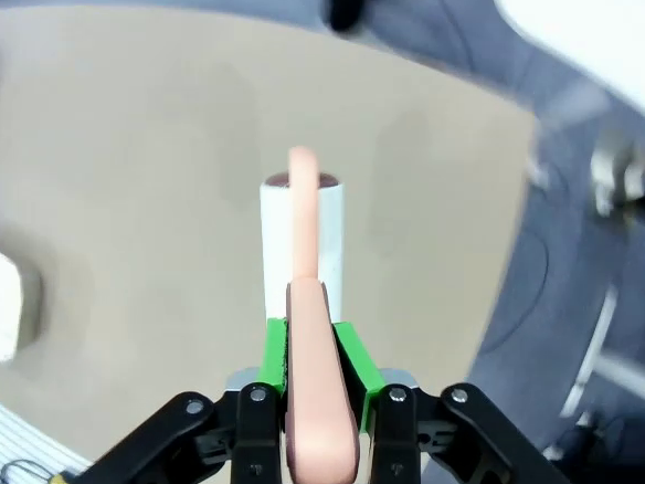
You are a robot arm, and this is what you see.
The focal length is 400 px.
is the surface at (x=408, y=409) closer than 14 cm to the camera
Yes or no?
Yes
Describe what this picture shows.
A black gripper with green pads holds a pink object with a narrow tip in front of a white cylinder with a dark top, over a beige surface with a blue-grey floor beyond it.
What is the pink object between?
The gripper's green-padded fingers.
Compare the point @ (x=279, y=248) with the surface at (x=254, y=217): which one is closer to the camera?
The point @ (x=279, y=248)
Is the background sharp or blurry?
The background is blurry, especially toward the right side.
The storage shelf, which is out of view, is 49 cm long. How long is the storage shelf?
The storage shelf is 49 cm long.
